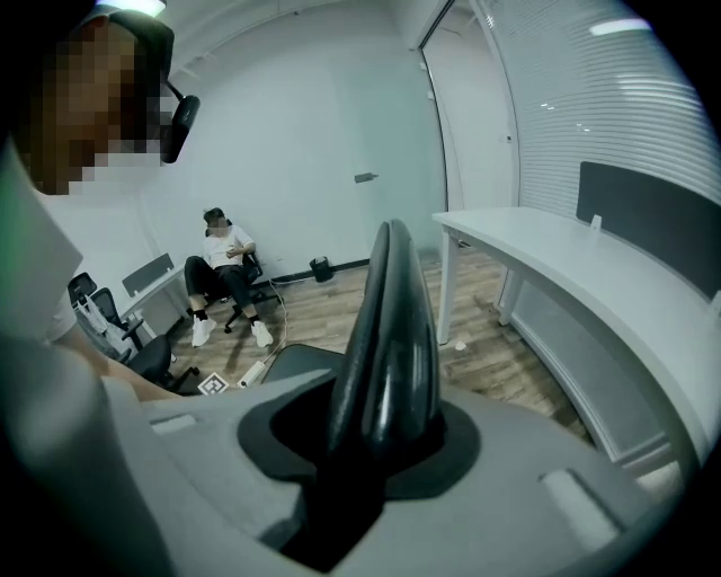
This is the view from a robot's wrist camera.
Tell me the distance from the viewpoint to the point at (415, 151).
(1) 4.3 feet (2) 9.4 feet (3) 44.1 feet (4) 20.3 feet
1
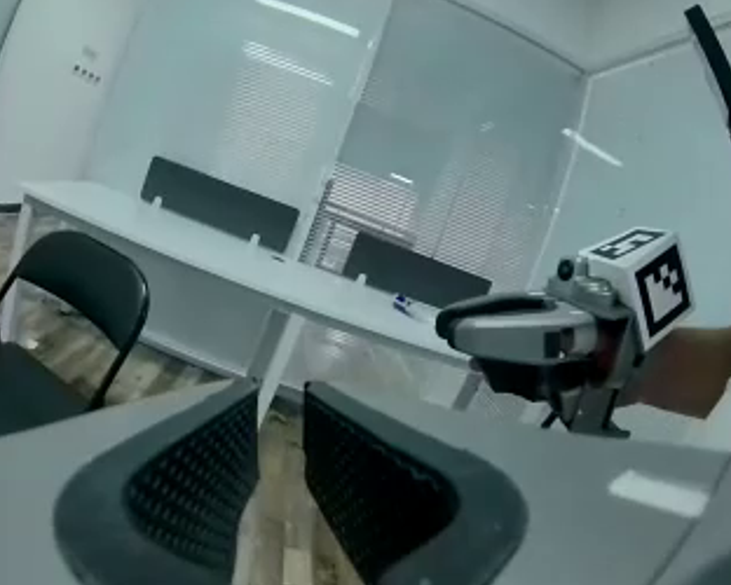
Tell me the distance from the viewpoint to the point at (310, 239).
(1) 9.8 feet (2) 5.7 feet (3) 17.0 feet (4) 29.3 feet
2
